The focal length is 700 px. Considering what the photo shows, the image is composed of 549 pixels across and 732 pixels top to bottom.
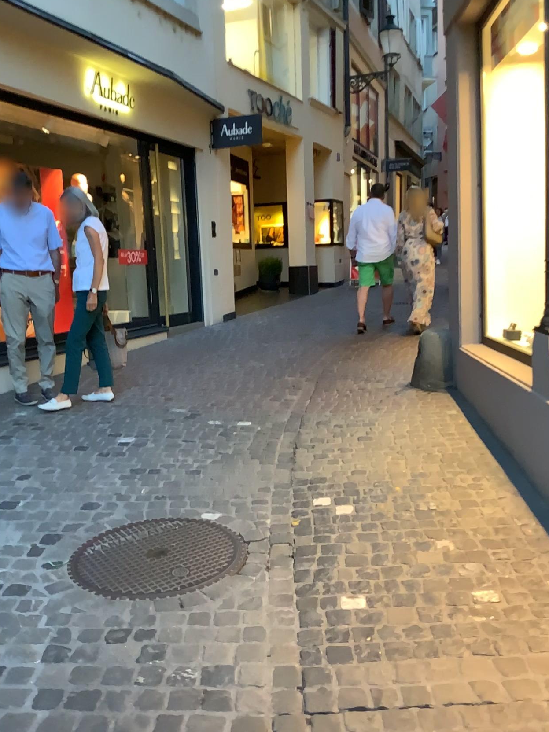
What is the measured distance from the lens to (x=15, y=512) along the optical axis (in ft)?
11.0

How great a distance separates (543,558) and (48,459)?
2712 millimetres

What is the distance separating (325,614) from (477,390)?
2448 millimetres

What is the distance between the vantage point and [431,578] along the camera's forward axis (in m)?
2.65

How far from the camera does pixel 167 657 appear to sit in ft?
7.36

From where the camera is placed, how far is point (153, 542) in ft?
10.1

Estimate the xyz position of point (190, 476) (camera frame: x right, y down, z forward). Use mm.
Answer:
(-461, 605, 3851)

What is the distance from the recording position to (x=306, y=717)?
77.0 inches

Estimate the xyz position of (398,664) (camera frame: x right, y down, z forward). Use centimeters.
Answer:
(38, 92, 216)

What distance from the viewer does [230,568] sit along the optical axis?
283 centimetres

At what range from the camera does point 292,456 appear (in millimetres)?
4127

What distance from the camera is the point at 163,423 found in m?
4.76

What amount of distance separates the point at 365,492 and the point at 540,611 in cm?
125

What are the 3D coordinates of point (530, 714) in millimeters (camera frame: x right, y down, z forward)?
(695, 945, 1914)

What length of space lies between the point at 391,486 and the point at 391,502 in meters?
0.22

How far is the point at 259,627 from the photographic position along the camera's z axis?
2.40 meters
